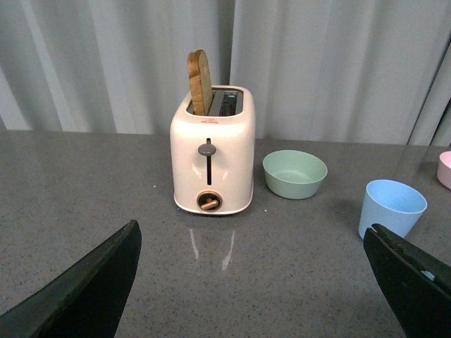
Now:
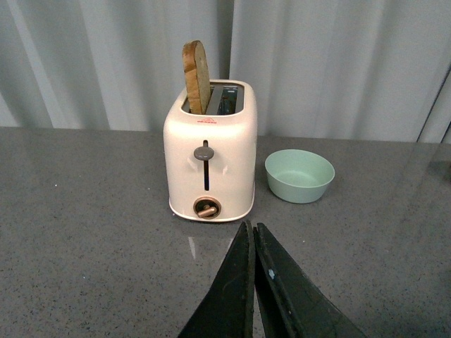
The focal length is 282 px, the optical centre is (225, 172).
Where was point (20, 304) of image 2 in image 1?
[41, 285]
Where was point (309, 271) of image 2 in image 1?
[303, 258]
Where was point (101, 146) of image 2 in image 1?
[108, 148]
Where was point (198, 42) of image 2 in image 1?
[201, 51]
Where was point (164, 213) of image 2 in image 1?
[169, 208]
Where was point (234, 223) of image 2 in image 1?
[234, 216]
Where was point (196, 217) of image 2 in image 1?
[199, 210]
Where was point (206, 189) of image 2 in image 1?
[209, 184]
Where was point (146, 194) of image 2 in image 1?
[152, 191]
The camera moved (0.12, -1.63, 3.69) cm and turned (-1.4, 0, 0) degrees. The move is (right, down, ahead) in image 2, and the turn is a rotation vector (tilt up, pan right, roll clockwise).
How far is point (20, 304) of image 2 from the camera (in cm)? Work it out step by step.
Match in image 1: (41, 285)
Lens distortion: small
Corrected for the turn = (41, 285) rotated by (1.4, 0, 0) degrees = (43, 277)
Parallax in y = 277 − 304 = -27 px
Pixels from centre = 277 − 172 = 105 px
Depth = (focal length × move down − pixels from centre × move ahead) / parallax = (282 × (-1.63) − 105 × 3.69) / (-27) = (-459.66 − 387.45) / (-27) = -847.11 / (-27) = 31.4 cm
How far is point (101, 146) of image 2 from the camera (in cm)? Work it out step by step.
Match in image 1: (108, 148)
Lens distortion: small
Corrected for the turn = (108, 148) rotated by (1.4, 0, 0) degrees = (108, 141)
Parallax in x = 108 − 101 = 7 px, too small to triangulate
Depth by eye ≈ 63.4 cm
